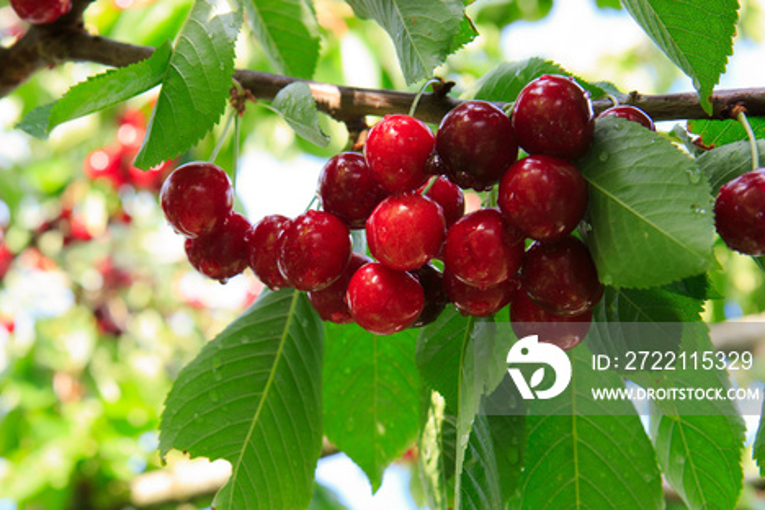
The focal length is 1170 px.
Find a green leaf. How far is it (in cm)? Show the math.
Location: (644, 208)
Endpoints: (615, 118), (669, 281)
Size in the image = √((669 - 615)² + (281 - 118)²) = 172 px
Physical size ≈ 4.2 cm
Depth = focal length · physical size / size in the image = 1170 · 4.2 / 172 = 28.6 cm
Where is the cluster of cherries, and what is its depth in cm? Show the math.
Location: (425, 223)
Endpoints: (185, 247), (651, 125)
Size in the image = √((651 - 185)² + (247 - 125)²) = 482 px
Physical size ≈ 13.2 cm
Depth = focal length · physical size / size in the image = 1170 · 13.2 / 482 = 32.0 cm
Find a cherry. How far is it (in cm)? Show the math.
Location: (543, 196)
Endpoints: (499, 190), (587, 203)
Size in the image = √((587 - 499)² + (203 - 190)²) = 89 px
Physical size ≈ 2.2 cm
Depth = focal length · physical size / size in the image = 1170 · 2.2 / 89 = 28.9 cm
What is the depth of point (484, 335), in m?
0.34
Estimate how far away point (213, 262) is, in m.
0.38
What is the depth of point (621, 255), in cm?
28.6
